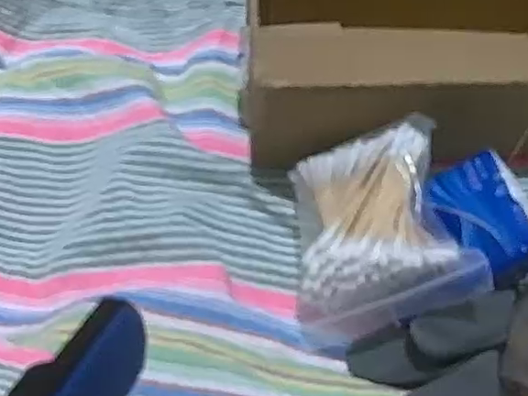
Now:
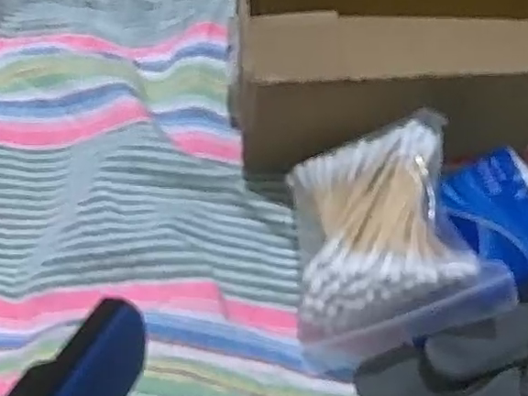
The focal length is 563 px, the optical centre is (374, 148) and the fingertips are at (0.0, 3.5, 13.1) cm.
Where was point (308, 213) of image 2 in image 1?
[308, 205]
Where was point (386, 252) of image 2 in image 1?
[376, 240]
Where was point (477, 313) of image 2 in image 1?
[456, 297]
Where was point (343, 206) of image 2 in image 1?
[340, 199]
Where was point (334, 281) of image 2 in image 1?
[330, 265]
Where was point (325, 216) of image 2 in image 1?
[324, 208]
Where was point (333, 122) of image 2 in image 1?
[334, 123]
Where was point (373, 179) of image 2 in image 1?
[367, 175]
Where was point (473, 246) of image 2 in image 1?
[456, 236]
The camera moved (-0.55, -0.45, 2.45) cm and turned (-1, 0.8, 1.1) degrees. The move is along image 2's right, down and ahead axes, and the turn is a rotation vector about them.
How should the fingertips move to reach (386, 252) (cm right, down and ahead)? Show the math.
Match in image 1: (376, 240)
Lens distortion: small
Without the rotation = (376, 240) rotated by (1, -0.8, -1.1) degrees = (370, 230)
Parallax in y = 230 - 252 = -22 px
Pixels from centre = 230 - 148 = 82 px
Depth = (focal length * move down - pixels from centre * move ahead) / parallax = (563 * (-0.45) - 82 * 2.45) / (-22) = (-253.35 - 200.9) / (-22) = -454.25 / (-22) = 20.6 cm
Right of the camera = (x - centre x) * depth / focal length = (386 - 374) * 20.6 / 563 = 0.4 cm
Down from the camera = (y - centre y) * depth / focal length = (252 - 148) * 20.6 / 563 = 3.8 cm
From the fingertips = (right, down, depth) - fingertips = (0.4, 3.8, 20.6) - (0.0, 3.5, 13.1) = (0.4, 0.3, 7.5) cm
If I closed now, would that point be between the fingertips? no
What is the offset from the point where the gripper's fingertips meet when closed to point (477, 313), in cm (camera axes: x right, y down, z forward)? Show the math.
Match in image 1: (456, 297)
Lens distortion: too large to triangulate
Depth ~ 20.1 cm
Right of the camera ~ 3.8 cm
Down from the camera ~ 6.2 cm
From the fingertips = (right, down, depth) - fingertips = (3.8, 6.2, 20.1) - (0.0, 3.5, 13.1) = (3.8, 2.7, 7.0) cm
If I closed now, would that point be between the fingertips? no
